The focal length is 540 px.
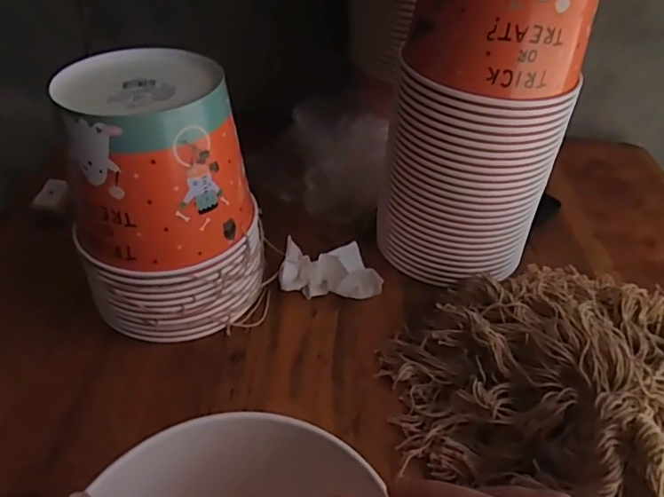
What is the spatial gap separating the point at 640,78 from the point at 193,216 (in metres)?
0.691

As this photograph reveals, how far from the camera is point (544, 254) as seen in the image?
0.619 m

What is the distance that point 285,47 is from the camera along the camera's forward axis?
2.627 ft

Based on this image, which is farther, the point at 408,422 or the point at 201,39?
the point at 201,39

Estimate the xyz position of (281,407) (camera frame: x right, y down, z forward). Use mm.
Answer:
(-42, 133, 454)

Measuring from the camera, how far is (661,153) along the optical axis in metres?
0.861

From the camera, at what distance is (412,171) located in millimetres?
533

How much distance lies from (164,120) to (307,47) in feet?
1.534

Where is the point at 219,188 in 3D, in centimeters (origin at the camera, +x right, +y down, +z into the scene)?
(-9.0, -4.8, 43.8)

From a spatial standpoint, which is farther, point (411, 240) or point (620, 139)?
point (620, 139)

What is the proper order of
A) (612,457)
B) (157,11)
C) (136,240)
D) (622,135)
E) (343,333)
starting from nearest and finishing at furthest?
(612,457), (136,240), (343,333), (157,11), (622,135)

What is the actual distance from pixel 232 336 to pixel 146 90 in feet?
0.745

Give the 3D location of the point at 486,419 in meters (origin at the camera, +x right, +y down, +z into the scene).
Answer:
(0.119, 0.133, 0.422)

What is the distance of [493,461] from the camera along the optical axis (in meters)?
0.402

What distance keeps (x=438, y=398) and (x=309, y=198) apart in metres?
0.281

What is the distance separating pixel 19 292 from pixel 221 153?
26.8cm

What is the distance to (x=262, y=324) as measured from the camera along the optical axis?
1.720ft

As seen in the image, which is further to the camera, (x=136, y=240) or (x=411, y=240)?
(x=411, y=240)

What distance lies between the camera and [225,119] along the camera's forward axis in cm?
42.9

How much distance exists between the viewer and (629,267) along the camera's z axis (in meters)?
0.603

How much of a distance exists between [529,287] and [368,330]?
0.152m

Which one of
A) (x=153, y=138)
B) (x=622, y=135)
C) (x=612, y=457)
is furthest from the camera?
(x=622, y=135)

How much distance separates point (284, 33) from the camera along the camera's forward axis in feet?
2.590
